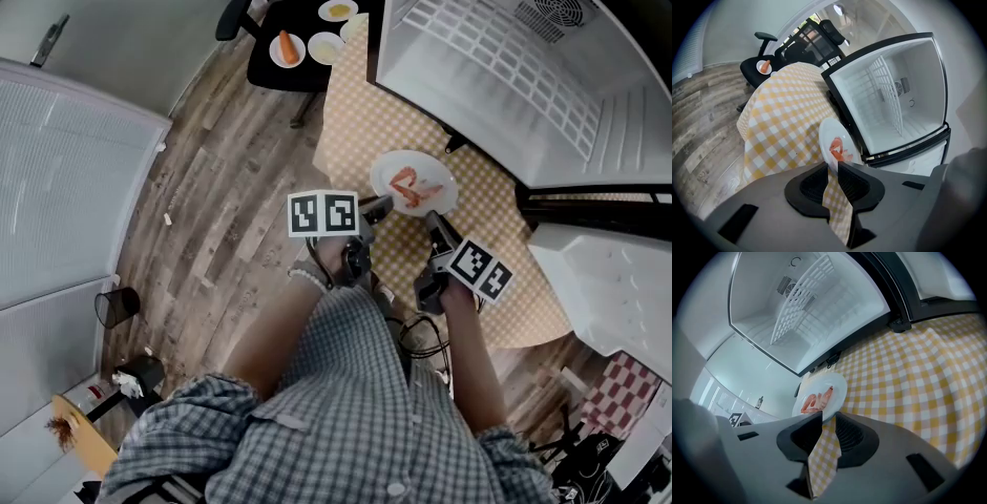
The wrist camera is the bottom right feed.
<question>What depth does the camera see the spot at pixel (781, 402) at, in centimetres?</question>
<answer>113 cm.</answer>
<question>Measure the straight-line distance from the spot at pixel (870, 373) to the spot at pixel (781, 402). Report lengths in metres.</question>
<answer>1.44 m.</answer>
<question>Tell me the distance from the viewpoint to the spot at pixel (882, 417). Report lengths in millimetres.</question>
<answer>76 mm.</answer>
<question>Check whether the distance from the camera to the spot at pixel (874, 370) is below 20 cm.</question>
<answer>Yes.</answer>
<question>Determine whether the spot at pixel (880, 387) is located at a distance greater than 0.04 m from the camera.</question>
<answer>Yes.</answer>
